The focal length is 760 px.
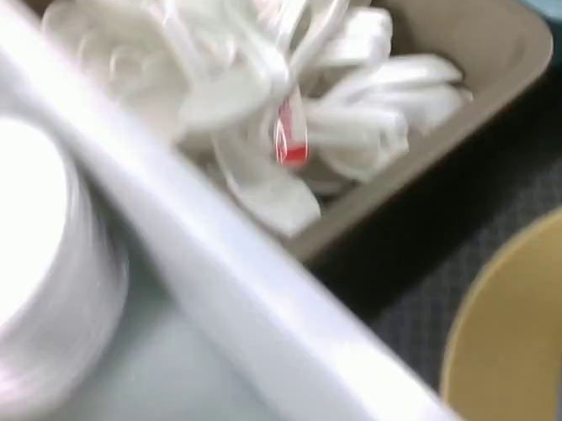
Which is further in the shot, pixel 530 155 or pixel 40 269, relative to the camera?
pixel 530 155

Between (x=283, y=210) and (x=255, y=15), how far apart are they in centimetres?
12.8

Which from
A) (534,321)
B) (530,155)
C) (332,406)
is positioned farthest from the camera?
(530,155)

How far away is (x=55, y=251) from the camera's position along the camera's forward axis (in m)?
0.341

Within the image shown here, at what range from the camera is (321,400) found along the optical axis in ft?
0.919

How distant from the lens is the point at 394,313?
0.412m

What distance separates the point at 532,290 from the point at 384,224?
0.386ft

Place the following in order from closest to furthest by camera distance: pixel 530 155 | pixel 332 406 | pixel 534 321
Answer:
pixel 332 406 < pixel 534 321 < pixel 530 155

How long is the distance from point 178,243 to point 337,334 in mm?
86

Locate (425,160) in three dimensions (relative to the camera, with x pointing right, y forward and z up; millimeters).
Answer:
(69, 359, 24)

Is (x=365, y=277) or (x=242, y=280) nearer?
(x=242, y=280)

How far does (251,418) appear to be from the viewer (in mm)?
393

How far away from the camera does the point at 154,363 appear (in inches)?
16.47

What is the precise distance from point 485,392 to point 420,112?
0.166 meters

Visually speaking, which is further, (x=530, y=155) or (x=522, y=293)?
(x=530, y=155)

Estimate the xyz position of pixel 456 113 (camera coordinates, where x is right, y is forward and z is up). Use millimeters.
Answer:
(87, 373, 49)

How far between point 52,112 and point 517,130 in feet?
0.888

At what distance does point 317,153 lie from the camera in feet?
1.409

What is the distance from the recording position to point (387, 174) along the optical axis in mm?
358

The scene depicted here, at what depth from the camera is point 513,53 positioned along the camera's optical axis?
396 mm

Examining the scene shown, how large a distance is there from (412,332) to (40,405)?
19.0cm

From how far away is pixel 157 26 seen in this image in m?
0.431

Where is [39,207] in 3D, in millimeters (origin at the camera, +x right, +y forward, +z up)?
(-105, 341, 1)
